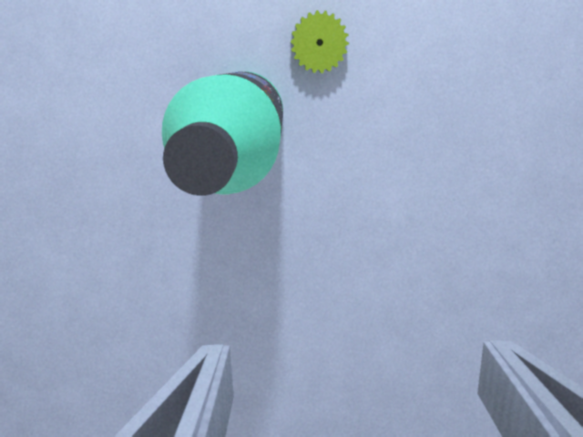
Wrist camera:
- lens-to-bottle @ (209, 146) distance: 18 centimetres
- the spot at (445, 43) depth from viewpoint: 36 centimetres
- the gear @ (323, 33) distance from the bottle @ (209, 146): 20 centimetres
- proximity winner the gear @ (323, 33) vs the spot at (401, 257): The gear @ (323, 33)
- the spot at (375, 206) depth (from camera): 40 centimetres
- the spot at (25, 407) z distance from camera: 48 centimetres
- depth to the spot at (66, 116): 37 centimetres
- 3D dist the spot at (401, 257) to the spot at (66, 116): 33 centimetres
